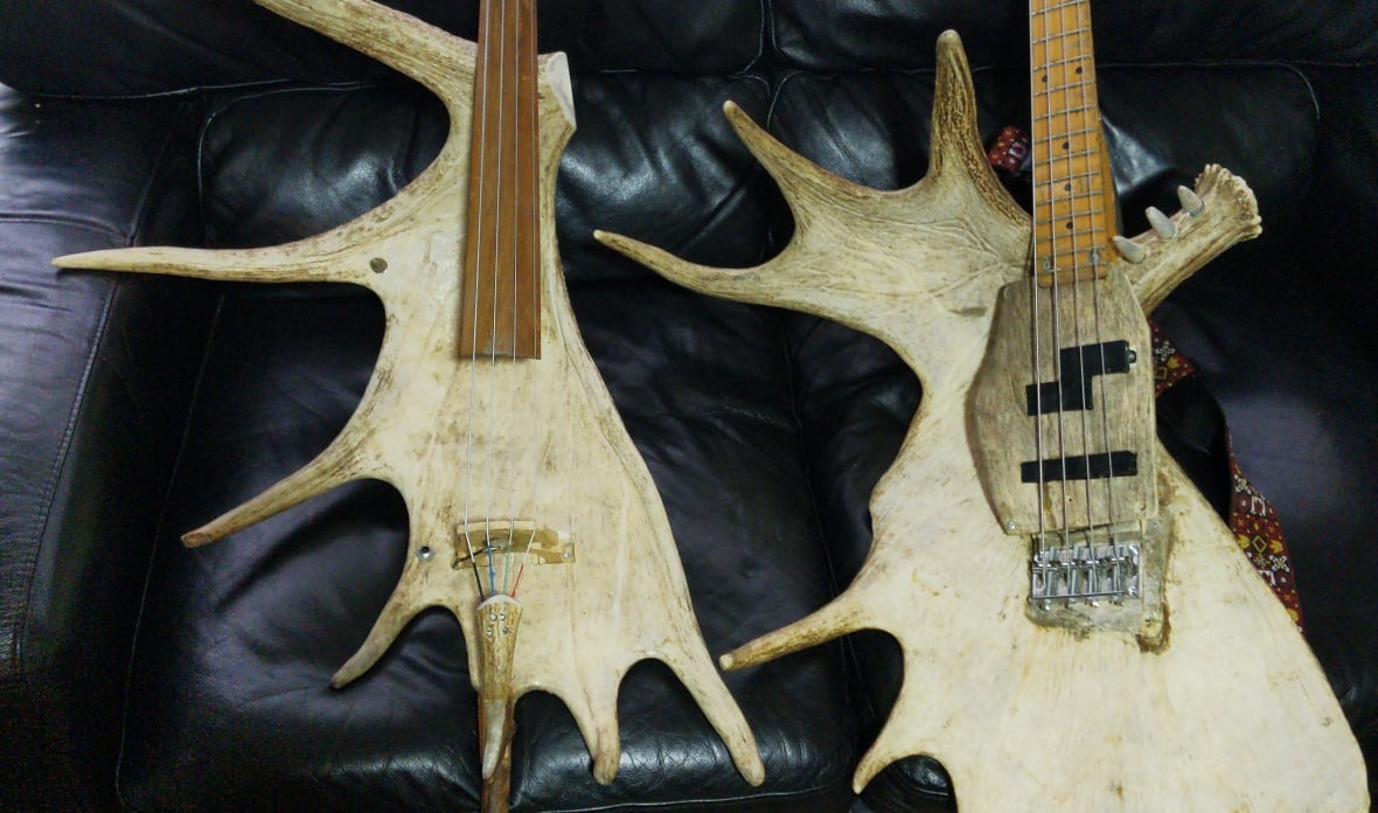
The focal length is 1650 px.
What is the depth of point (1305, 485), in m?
1.400
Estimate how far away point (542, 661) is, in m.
1.228
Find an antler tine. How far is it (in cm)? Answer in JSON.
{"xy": [227, 263], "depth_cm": 129.5}
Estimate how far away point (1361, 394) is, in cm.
149.2
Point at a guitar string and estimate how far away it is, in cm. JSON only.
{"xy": [1077, 238], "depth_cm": 127.9}
